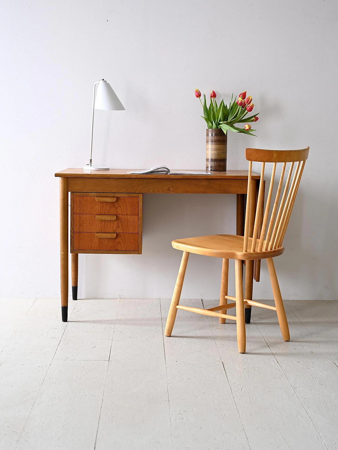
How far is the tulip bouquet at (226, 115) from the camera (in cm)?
239.6
